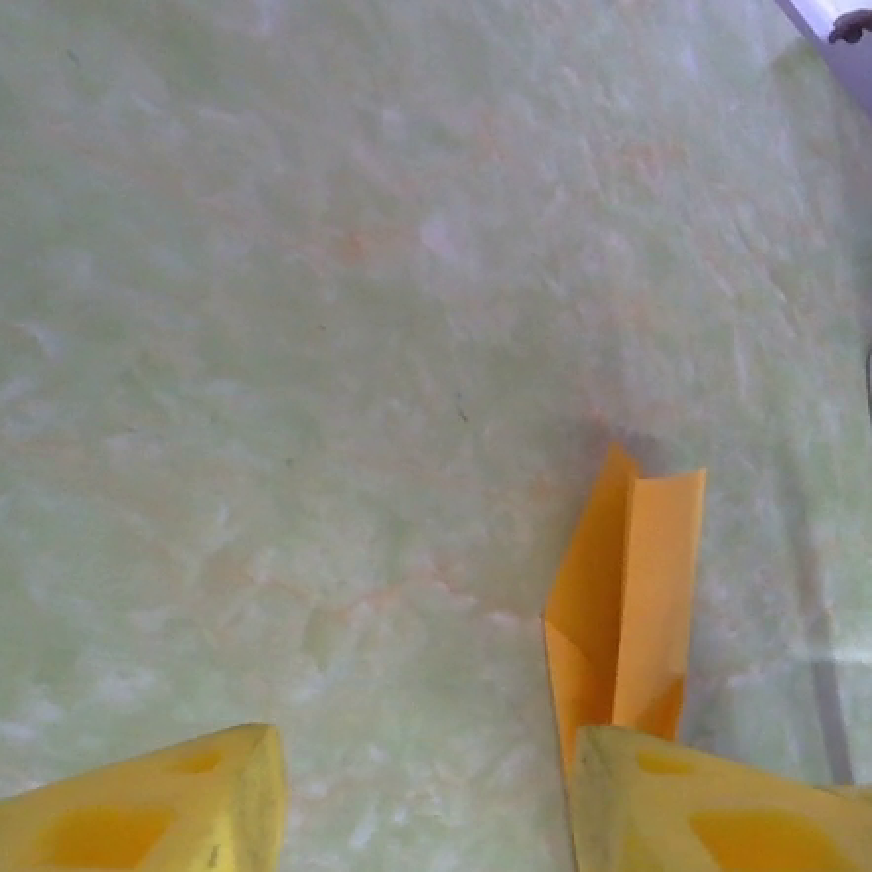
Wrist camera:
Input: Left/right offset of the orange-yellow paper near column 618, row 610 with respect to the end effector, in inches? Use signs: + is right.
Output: +3.3
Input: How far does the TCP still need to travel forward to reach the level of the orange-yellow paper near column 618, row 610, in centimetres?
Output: 20.3
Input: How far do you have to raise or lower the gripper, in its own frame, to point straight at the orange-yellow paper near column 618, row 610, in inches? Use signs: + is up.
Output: -5.8
